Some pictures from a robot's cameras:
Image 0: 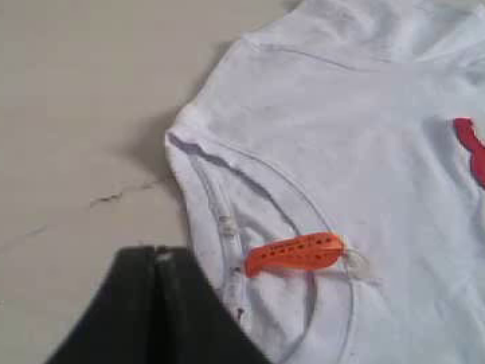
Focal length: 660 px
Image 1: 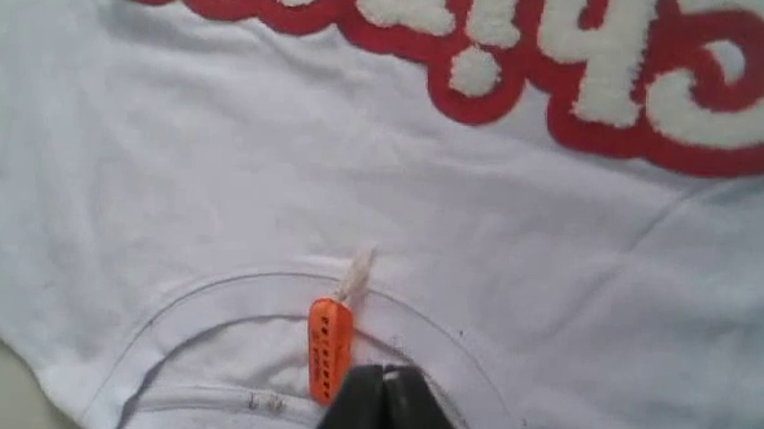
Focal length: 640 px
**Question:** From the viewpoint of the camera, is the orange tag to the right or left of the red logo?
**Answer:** left

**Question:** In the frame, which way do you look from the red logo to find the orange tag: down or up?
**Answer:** down

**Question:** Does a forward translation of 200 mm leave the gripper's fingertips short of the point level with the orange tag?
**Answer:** no

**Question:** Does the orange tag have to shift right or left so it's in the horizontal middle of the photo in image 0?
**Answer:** left

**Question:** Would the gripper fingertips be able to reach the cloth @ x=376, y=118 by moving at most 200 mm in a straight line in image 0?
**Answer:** no

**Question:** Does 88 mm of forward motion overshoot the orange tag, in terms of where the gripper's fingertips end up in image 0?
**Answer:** no

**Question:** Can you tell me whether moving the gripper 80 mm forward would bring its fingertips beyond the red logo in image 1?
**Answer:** no

